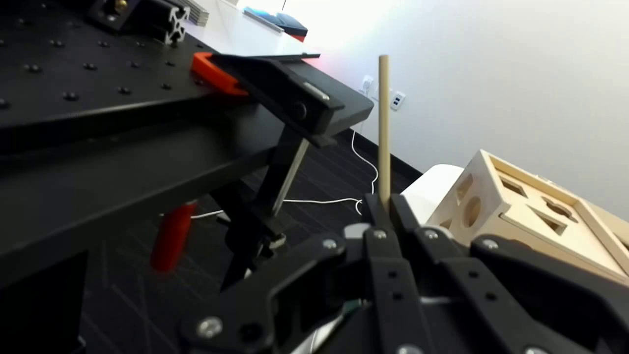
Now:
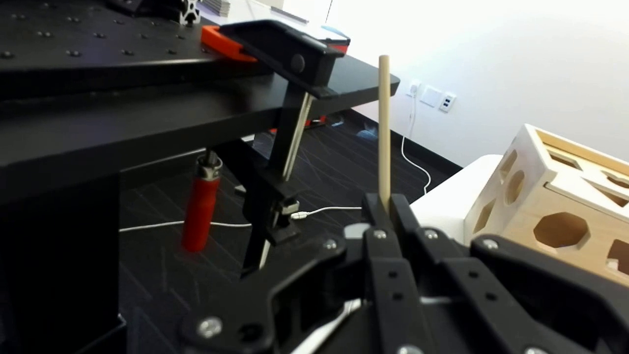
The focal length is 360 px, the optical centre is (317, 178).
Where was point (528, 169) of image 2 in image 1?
[484, 197]
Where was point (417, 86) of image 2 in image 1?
[370, 83]
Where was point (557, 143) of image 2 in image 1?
[506, 169]
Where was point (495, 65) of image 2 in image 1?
[443, 69]
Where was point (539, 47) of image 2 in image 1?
[482, 56]
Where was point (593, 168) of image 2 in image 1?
[535, 195]
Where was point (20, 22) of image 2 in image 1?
[1, 51]
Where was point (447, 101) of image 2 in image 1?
[397, 100]
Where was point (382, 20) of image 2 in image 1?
[340, 14]
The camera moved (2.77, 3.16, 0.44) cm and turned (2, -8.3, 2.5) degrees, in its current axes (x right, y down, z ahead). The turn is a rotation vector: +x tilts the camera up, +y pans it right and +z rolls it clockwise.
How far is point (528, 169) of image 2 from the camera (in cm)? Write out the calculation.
In image 1: (484, 197)
Lens distortion: small
Corrected for the turn = (484, 197) rotated by (-2, 8.3, -2.5) degrees = (554, 203)
Parallax in y = 203 - 169 = 34 px
Pixels from centre = 203 - 178 = 25 px
Depth = (focal length * move down - pixels from centre * move ahead) / parallax = (360 * 3.16 - 25 * 0.44) / 34 = (1137.6 - 11) / 34 = 1126.6 / 34 = 33.1 cm
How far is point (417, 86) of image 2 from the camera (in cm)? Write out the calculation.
In image 1: (370, 83)
Lens distortion: small
Corrected for the turn = (370, 83) rotated by (-2, 8.3, -2.5) degrees = (420, 90)
Parallax in y = 90 - 86 = 4 px, too small to triangulate
Depth: about 297.3 cm
